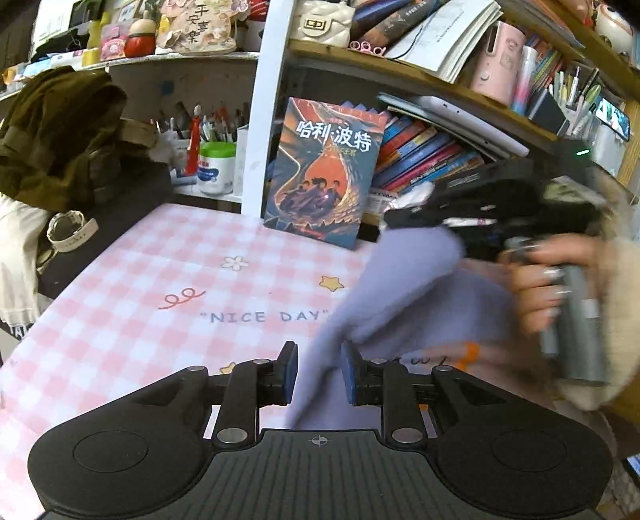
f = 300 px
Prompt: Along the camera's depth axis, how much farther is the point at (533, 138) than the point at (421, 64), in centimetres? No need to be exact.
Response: Just about 11 cm.

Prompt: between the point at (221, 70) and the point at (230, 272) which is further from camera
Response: The point at (221, 70) is further away.

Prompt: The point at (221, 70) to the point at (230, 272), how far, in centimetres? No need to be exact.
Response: Roughly 60 cm in a straight line.

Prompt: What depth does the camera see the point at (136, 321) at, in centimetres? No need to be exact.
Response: 29 cm, roughly.

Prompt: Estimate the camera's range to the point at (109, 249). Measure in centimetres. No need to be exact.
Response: Close to 38 cm.

